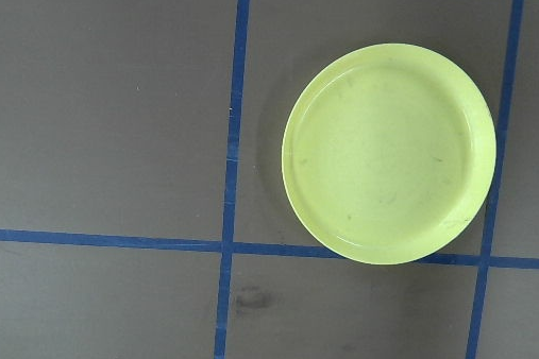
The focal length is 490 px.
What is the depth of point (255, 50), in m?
0.41
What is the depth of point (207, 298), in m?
0.44
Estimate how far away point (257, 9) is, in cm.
40.7
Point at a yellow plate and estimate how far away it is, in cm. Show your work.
Pixel: (388, 158)
Endpoints: (388, 44), (388, 263)
Apparent span = 263 − 44 = 219 px
Physical span ≈ 18.6 cm
Distance = focal length × physical span / apparent span = 490 × 18.6 / 219 = 41.6 cm
